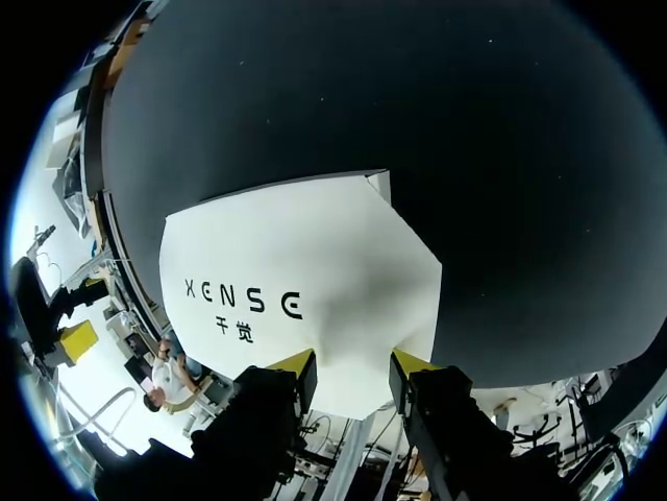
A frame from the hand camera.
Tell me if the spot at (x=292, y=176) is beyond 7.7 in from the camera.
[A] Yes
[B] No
[B] No
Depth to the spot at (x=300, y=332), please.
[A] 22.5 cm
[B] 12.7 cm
[B] 12.7 cm
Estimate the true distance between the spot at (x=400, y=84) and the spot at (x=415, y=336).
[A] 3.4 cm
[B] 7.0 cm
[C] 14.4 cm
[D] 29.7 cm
[C] 14.4 cm
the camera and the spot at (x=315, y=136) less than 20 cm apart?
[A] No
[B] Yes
[B] Yes
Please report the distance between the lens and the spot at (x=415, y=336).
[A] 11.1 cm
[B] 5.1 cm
[A] 11.1 cm
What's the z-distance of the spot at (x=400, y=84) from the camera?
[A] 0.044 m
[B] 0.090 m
[B] 0.090 m
